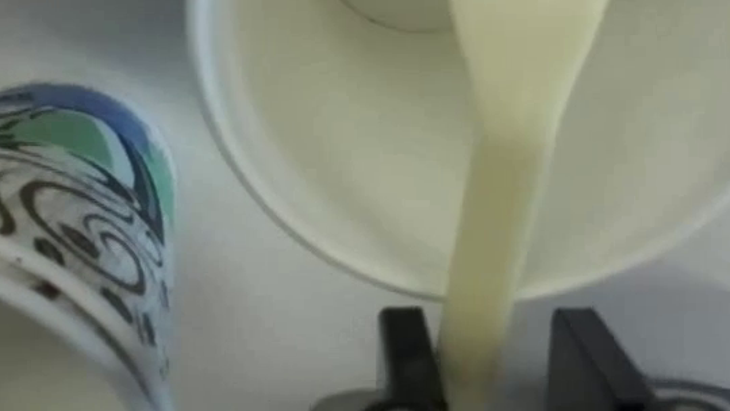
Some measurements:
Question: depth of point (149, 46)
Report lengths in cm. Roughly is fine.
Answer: 25cm

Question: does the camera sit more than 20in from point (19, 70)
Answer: no

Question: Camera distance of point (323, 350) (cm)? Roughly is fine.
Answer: 30cm

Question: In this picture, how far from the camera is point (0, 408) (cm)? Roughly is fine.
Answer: 18cm

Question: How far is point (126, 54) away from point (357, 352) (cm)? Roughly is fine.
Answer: 11cm

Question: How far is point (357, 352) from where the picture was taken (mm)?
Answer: 299mm

